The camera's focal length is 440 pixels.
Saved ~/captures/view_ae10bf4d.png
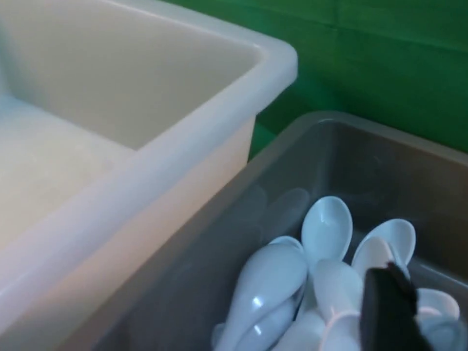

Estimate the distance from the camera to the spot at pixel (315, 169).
Maybe 0.365 metres.
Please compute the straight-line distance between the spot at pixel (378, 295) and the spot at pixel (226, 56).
I'd say 0.283 metres.
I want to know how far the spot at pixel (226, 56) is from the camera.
The camera is 0.347 metres from the spot at pixel (226, 56).
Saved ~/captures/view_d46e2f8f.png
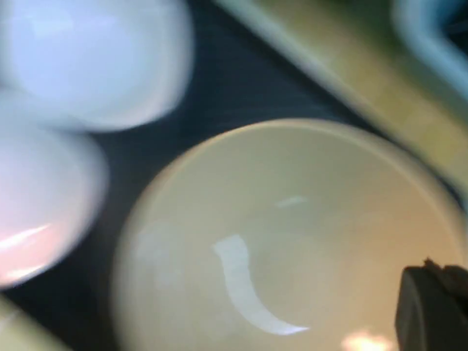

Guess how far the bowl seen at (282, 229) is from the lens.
I'd estimate 0.336 metres.
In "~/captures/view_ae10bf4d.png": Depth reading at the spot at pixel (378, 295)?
About 0.091 metres.
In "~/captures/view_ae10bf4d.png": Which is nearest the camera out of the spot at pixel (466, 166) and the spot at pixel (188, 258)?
The spot at pixel (188, 258) is closer to the camera.
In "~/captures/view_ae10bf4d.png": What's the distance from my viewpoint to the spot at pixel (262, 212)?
0.309 metres, roughly.
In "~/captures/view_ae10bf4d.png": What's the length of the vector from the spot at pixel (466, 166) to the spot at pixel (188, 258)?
~0.198 metres
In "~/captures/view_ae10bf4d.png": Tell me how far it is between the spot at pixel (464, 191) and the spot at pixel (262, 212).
My estimate is 0.145 metres.
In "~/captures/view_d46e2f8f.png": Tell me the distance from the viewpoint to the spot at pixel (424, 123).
Maybe 0.368 metres.
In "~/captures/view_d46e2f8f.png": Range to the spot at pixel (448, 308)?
The depth is 0.085 metres.
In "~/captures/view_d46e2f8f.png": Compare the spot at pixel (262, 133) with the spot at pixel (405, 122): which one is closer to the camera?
It's the spot at pixel (262, 133).
